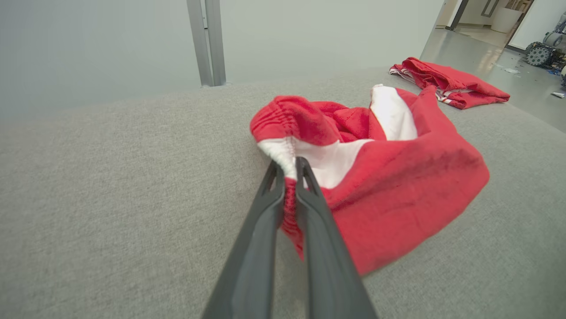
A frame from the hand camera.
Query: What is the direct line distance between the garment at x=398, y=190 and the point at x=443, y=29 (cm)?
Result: approx. 468.3 centimeters
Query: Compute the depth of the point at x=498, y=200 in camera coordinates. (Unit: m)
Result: approx. 0.230 meters
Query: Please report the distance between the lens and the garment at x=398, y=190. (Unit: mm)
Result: approx. 130 millimeters
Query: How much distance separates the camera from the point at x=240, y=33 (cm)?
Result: approx. 61.6 centimeters
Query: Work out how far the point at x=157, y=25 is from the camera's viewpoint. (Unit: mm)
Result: approx. 518 millimeters
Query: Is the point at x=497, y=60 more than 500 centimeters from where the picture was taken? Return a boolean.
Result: false
